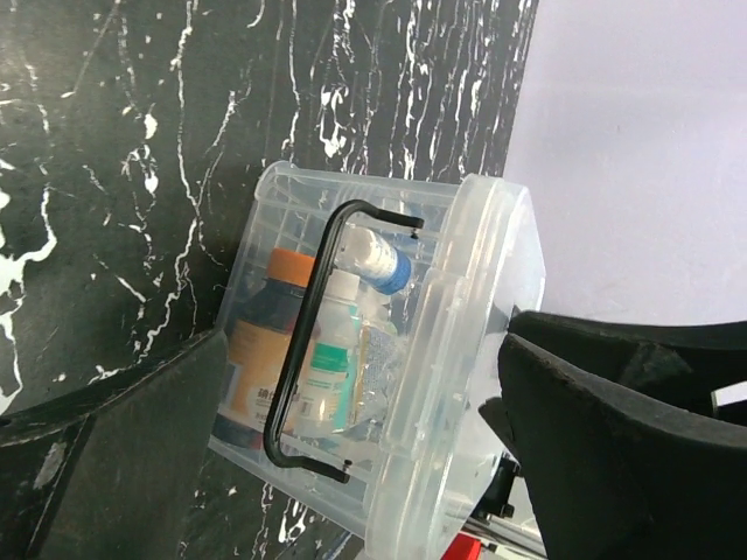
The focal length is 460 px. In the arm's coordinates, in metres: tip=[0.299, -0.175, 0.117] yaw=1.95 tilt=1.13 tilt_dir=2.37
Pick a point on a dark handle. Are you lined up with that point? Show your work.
Dark handle: at (333, 230)
Spot straight below the gripper: (145, 275)
Error right in the picture ≈ 0.029 m
Error up in the picture ≈ 0.023 m
Picture right, in the arm's axes = (cos(yaw), sin(yaw)) = (cos(1.95), sin(1.95)) = (-0.370, 0.929)
Picture up, in the arm's axes = (-sin(yaw), cos(yaw)) = (-0.929, -0.370)
Move = error right · picture right + error up · picture up = 0.029 · (-0.370, 0.929) + 0.023 · (-0.929, -0.370) = (-0.032, 0.018) m
Goal = tip + move = (0.299, -0.175) + (-0.032, 0.018) = (0.267, -0.157) m
Distance to move = √((-0.032)² + 0.018²) = 0.037 m
Lined up (within 0.02 m)? 0.037 ≥ 0.02, so no
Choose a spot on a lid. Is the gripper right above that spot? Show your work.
Lid: at (288, 267)
Spot straight below the gripper: (145, 275)
Error right in the picture ≈ 0.056 m
Error up in the picture ≈ -0.015 m
Picture right, in the arm's axes = (cos(yaw), sin(yaw)) = (cos(1.95), sin(1.95)) = (-0.370, 0.929)
Picture up, in the arm's axes = (-sin(yaw), cos(yaw)) = (-0.929, -0.370)
Move = error right · picture right + error up · picture up = 0.056 · (-0.370, 0.929) + (-0.015) · (-0.929, -0.370) = (-0.007, 0.058) m
Goal = tip + move = (0.299, -0.175) + (-0.007, 0.058) = (0.292, -0.117) m
Distance to move = √((-0.007)² + 0.058²) = 0.058 m
Lined up (within 0.02 m)? 0.058 ≥ 0.02, so no
